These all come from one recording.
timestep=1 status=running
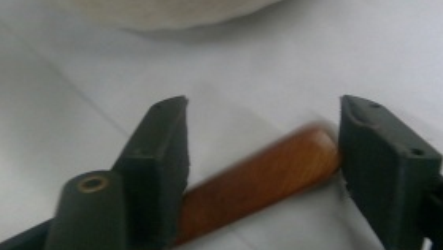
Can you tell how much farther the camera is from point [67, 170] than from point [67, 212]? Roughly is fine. 6 cm behind.
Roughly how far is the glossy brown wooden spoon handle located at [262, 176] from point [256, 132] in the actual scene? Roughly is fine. 2 cm or so.
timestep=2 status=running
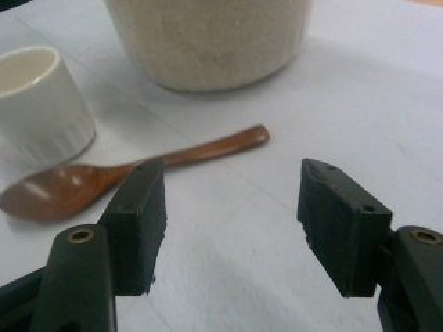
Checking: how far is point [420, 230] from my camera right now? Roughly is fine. Depth: 7 cm.
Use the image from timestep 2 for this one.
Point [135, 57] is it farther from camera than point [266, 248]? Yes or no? yes
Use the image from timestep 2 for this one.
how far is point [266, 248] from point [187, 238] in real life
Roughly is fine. Best guess: 5 cm.
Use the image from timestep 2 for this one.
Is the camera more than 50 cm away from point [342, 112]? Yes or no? no
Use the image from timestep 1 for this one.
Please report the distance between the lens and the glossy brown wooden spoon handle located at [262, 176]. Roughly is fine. Approximately 11 cm.
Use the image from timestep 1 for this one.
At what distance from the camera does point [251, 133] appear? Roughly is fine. It's 12 cm away.
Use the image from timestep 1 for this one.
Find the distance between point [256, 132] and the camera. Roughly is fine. Around 12 cm.
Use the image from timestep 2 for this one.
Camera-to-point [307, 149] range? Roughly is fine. That's 21 cm.
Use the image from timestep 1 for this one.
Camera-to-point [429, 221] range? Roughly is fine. Depth: 7 cm.
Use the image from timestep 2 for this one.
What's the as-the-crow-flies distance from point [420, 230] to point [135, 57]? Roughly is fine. ~24 cm
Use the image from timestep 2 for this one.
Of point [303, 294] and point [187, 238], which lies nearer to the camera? Point [303, 294] is nearer the lens.
